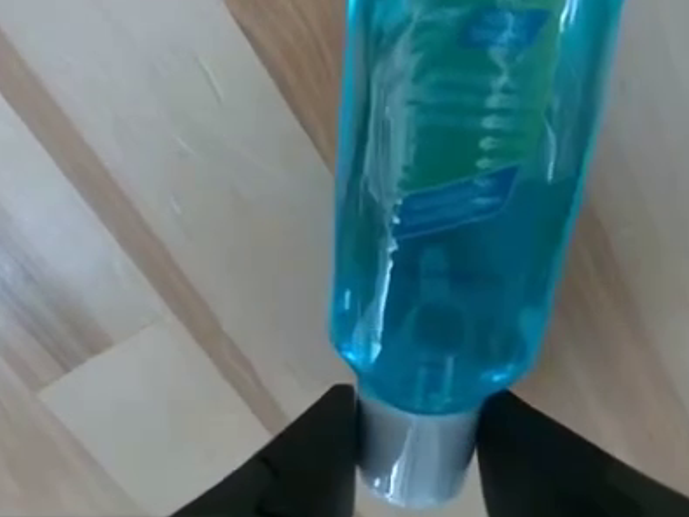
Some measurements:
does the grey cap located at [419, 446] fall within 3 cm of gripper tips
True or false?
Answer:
true
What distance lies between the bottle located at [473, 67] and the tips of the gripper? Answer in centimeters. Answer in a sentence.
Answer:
The bottle located at [473, 67] is located 6.3 cm from the end effector's fingertips.
